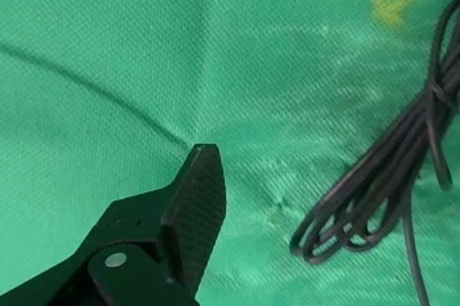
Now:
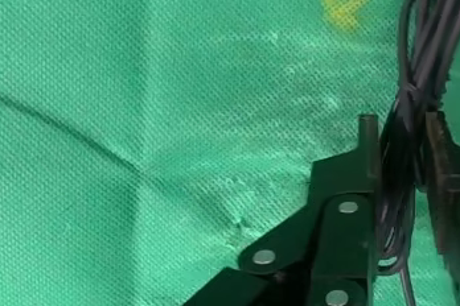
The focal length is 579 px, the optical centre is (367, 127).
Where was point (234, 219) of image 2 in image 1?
[276, 198]
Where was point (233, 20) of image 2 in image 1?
[288, 12]
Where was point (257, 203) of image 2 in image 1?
[297, 185]
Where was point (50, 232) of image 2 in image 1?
[104, 202]
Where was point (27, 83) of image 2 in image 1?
[93, 61]
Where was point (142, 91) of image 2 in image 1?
[199, 74]
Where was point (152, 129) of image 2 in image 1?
[206, 110]
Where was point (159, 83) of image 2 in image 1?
[215, 67]
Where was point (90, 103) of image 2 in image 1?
[150, 82]
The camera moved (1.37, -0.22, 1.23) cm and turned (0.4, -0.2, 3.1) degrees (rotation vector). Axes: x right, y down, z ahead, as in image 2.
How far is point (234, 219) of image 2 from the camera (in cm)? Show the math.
Match in image 1: (276, 198)
Lens distortion: small
With the camera's turn undone = (276, 198) rotated by (-0.4, 0.2, -3.1) degrees = (282, 207)
Shift in x = 282 - 234 = 48 px
Pixels from centre = 282 - 367 = -85 px
Depth = (focal length * move right - pixels from centre * move ahead) / shift = (579 * 1.37 - (-85) * 1.23) / 48 = (793.23 - (-104.55)) / 48 = 897.78 / 48 = 18.7 cm
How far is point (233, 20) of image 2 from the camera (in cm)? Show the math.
Match in image 1: (288, 12)
Lens distortion: small
With the camera's turn undone = (288, 12) rotated by (-0.4, 0.2, -3.1) degrees = (284, 21)
Shift in x = 284 - 233 = 51 px
Pixels from centre = 284 - 367 = -83 px
Depth = (focal length * move right - pixels from centre * move ahead) / shift = (579 * 1.37 - (-83) * 1.23) / 51 = (793.23 - (-102.09)) / 51 = 895.32 / 51 = 17.6 cm
